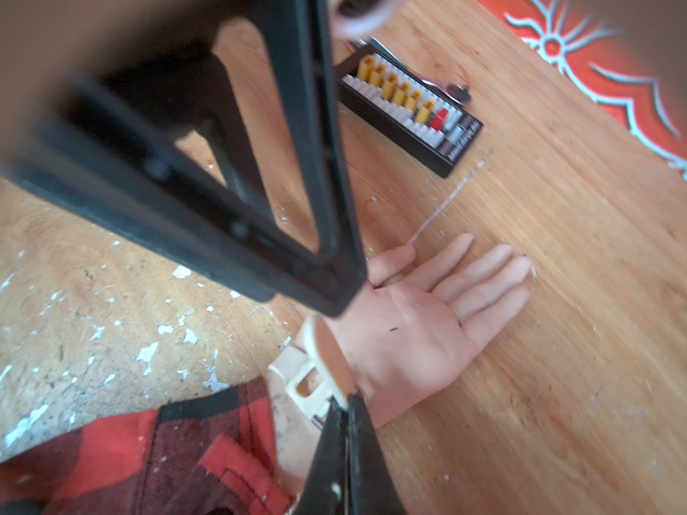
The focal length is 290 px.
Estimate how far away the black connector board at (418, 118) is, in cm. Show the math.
Physical span ≈ 14.2 cm
Edge pixels: (342, 61), (464, 152)
Span in the image = √((464 - 342)² + (152 - 61)²) = 152 px
Distance = focal length · physical span / span in the image = 290 · 14.2 / 152 = 27.1 cm
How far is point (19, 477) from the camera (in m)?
0.134
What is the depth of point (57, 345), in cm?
16.5
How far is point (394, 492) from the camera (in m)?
0.061
